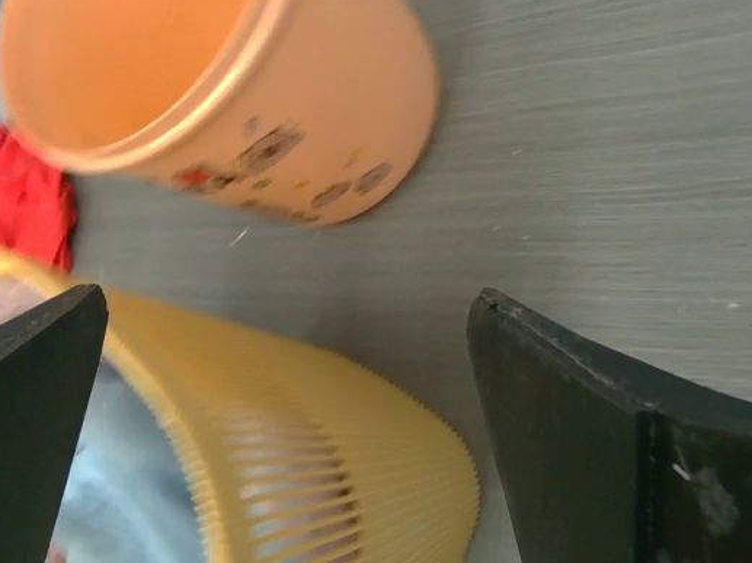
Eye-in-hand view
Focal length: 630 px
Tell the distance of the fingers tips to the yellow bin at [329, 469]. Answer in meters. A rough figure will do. About 0.13 meters.
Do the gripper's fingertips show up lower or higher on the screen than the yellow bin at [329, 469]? Higher.
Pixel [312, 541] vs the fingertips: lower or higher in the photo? Lower.
